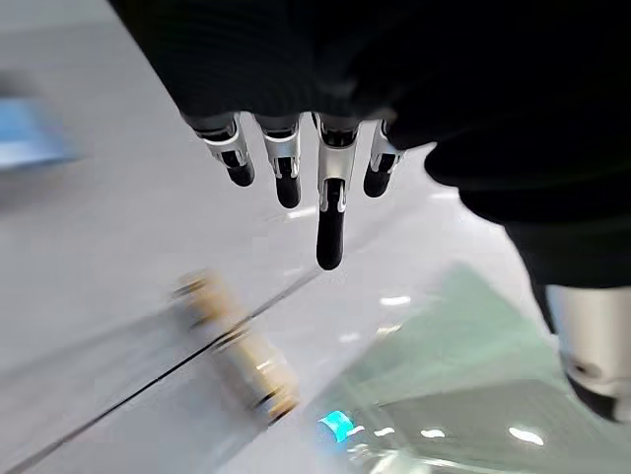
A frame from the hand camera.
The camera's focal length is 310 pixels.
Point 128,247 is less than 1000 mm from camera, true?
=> yes
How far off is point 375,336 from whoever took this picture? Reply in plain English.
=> Roughly 708 mm from the viewpoint.
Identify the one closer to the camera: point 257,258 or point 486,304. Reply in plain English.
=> Point 257,258 is nearer.
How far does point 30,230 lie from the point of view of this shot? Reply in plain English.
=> The depth is 598 mm.
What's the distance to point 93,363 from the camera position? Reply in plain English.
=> I'd say 532 mm.
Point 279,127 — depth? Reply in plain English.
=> About 127 mm from the camera.
